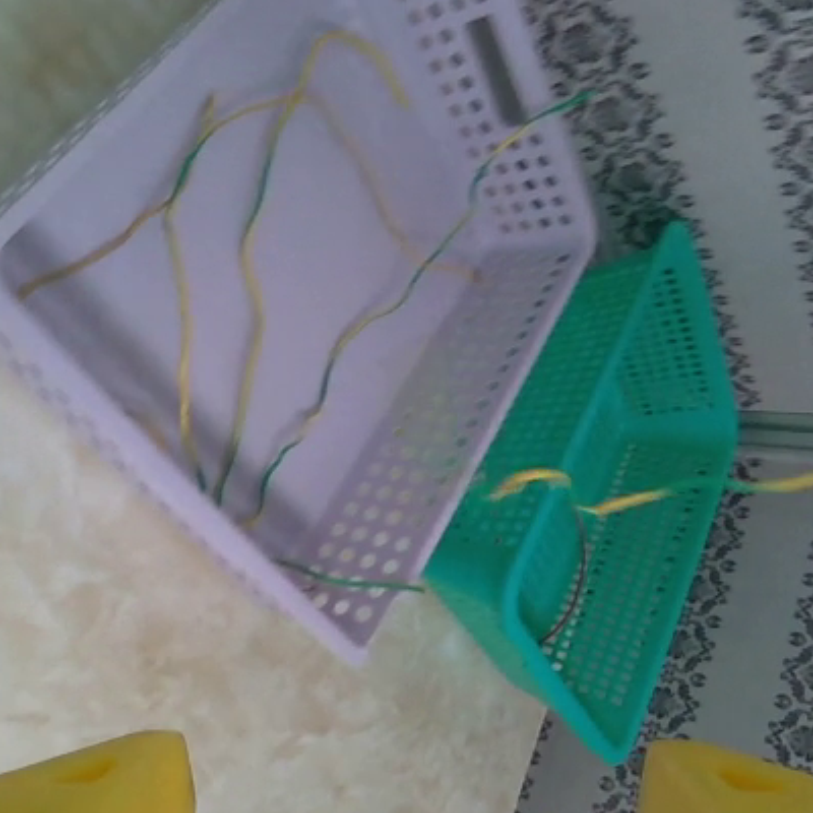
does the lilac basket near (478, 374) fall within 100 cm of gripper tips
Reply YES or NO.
YES.
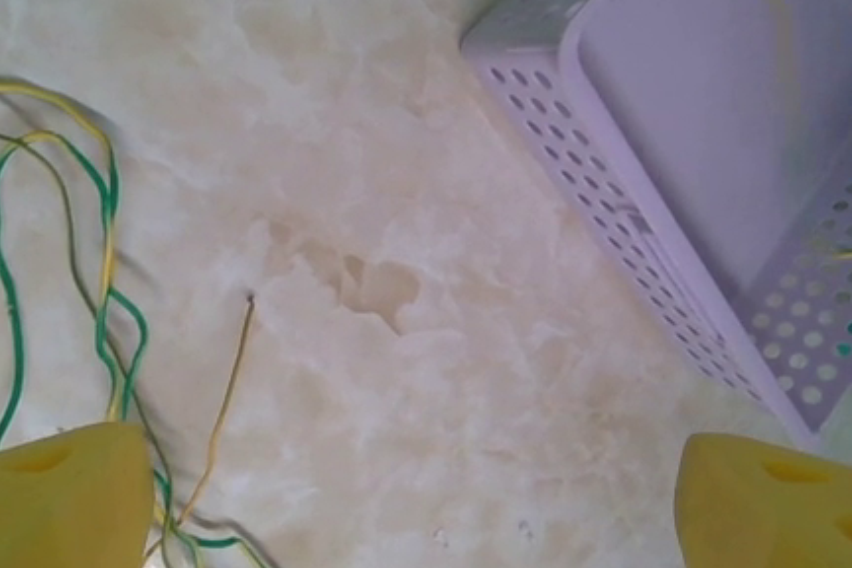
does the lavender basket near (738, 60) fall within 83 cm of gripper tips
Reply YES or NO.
YES.
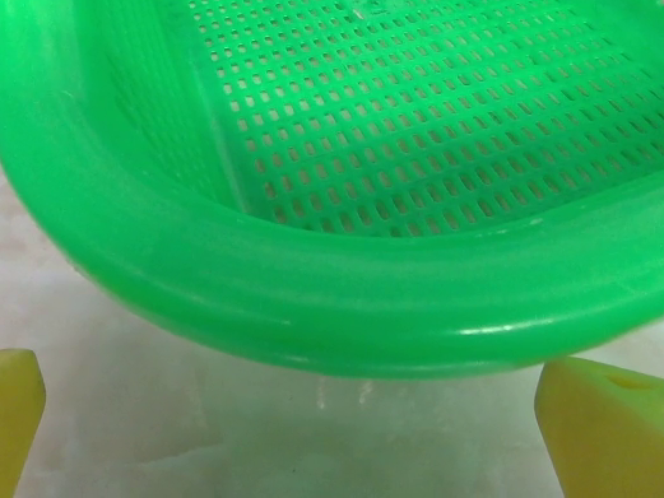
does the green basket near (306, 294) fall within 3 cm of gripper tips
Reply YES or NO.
NO.
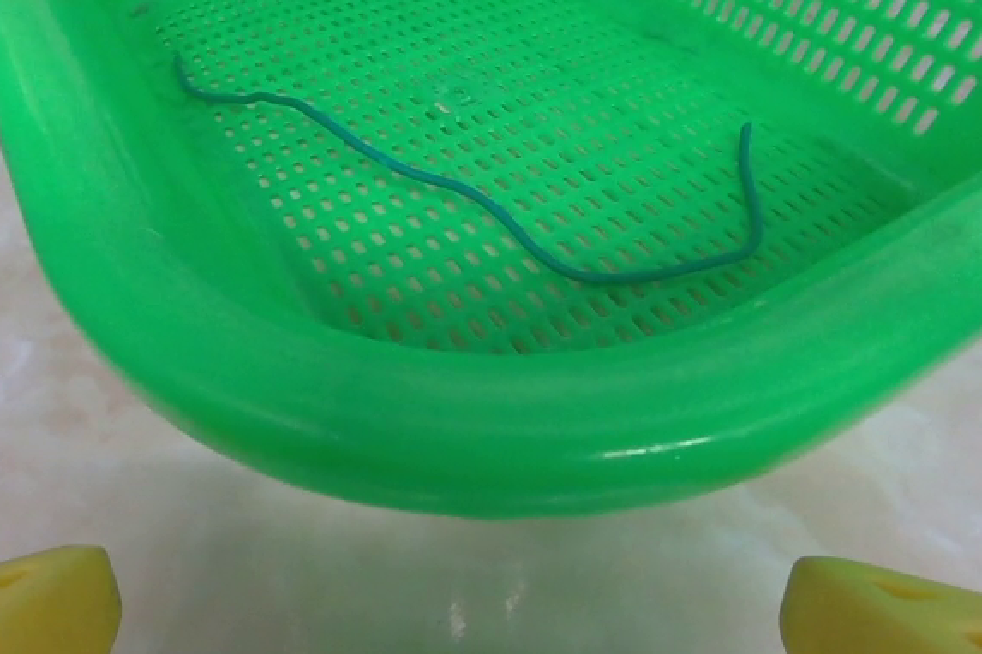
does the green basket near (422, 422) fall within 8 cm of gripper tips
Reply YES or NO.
YES.
